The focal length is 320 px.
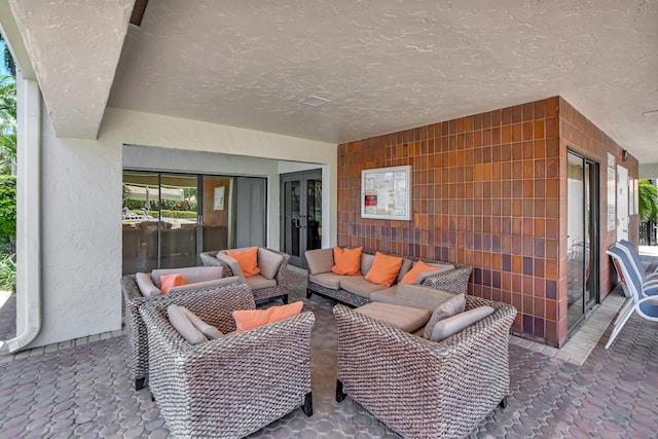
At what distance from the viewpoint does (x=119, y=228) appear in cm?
361

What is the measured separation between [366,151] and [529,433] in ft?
13.3

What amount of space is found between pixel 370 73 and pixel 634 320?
4342 millimetres

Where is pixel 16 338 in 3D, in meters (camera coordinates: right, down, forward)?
(-2.95, 1.13, 3.03)

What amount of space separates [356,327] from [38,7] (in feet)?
7.12

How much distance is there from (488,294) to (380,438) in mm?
2351

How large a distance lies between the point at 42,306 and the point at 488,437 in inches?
159

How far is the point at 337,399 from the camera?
2.30 metres

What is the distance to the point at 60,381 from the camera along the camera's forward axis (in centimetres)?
256

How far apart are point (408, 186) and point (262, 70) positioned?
267cm

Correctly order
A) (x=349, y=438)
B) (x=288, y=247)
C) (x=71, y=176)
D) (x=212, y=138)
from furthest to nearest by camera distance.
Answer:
(x=288, y=247)
(x=212, y=138)
(x=71, y=176)
(x=349, y=438)

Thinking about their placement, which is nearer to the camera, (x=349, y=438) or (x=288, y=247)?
(x=349, y=438)

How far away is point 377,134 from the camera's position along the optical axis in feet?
15.9

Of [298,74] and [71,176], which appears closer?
[298,74]

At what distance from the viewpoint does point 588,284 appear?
14.0 feet

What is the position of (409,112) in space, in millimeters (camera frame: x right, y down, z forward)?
(933, -1236, 3703)

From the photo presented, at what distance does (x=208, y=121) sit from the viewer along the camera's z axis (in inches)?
160

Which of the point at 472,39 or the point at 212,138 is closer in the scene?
the point at 472,39

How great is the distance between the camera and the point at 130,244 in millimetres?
5820

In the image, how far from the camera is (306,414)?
214 cm

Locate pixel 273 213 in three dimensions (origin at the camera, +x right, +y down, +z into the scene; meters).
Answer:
(-1.25, -0.14, 7.27)

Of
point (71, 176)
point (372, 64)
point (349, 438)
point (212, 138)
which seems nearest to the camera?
point (349, 438)

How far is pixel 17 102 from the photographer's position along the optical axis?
302 cm
